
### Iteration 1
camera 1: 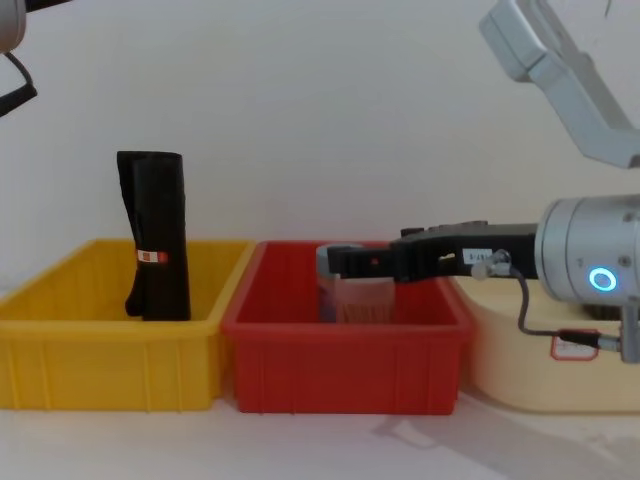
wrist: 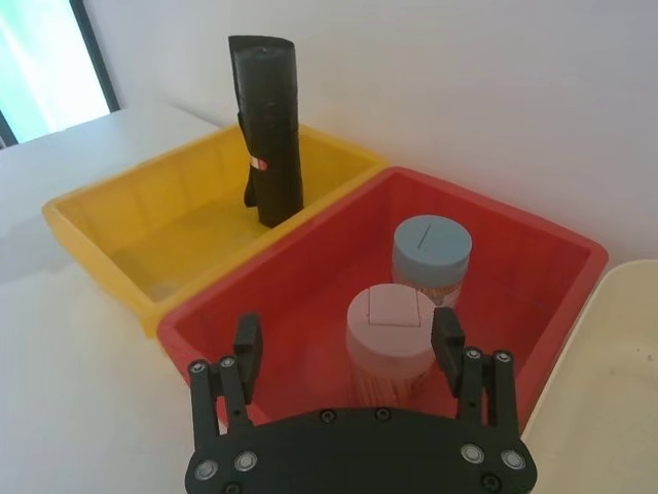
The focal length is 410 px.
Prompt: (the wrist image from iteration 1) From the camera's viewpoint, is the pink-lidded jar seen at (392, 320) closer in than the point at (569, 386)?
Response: Yes.


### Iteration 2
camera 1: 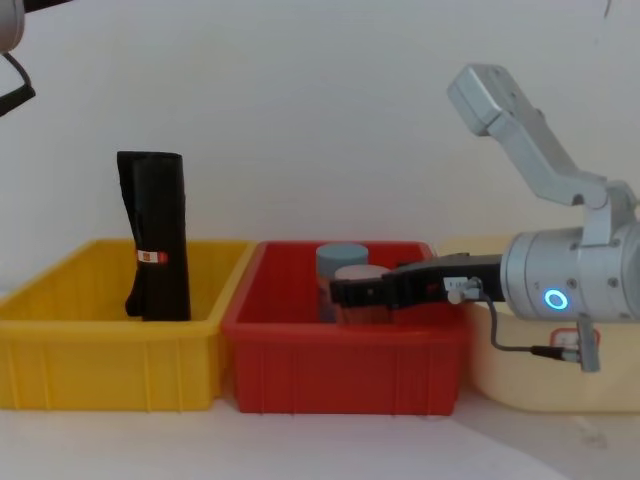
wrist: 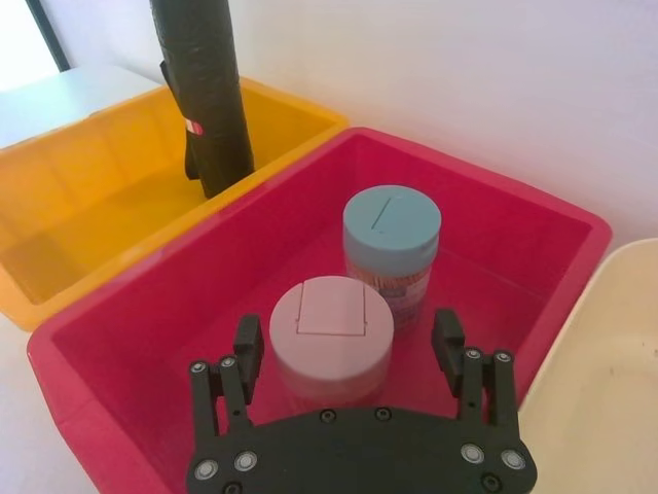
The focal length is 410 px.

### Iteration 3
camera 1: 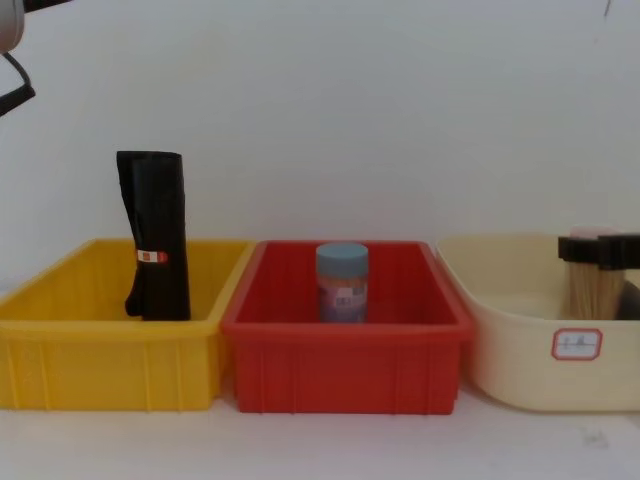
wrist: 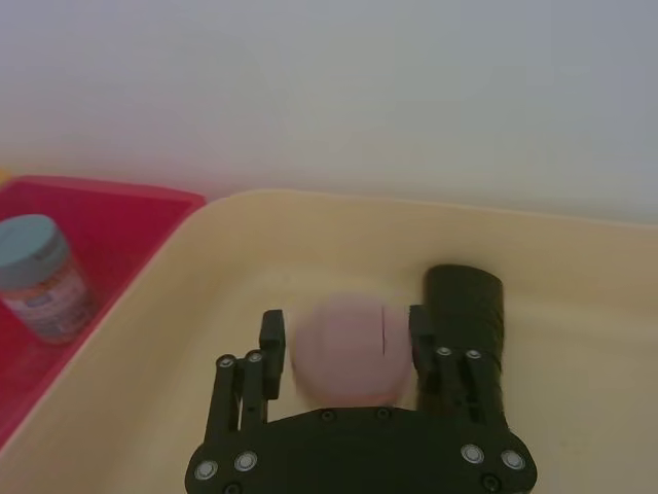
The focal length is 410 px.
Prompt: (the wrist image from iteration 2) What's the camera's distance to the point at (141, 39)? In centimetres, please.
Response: 51.8 cm.

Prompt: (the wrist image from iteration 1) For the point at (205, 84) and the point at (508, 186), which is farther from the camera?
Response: The point at (205, 84).

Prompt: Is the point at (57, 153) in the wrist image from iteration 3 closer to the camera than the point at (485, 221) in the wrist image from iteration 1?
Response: No.

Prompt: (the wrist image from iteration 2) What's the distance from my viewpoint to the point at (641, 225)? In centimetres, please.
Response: 24.8 cm.

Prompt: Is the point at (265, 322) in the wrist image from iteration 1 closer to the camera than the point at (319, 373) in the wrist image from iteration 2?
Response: No.

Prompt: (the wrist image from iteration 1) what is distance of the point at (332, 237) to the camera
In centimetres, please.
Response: 31.3 cm.

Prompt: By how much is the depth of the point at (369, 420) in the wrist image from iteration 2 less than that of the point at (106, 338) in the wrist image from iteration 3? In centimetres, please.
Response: 8.8 cm.

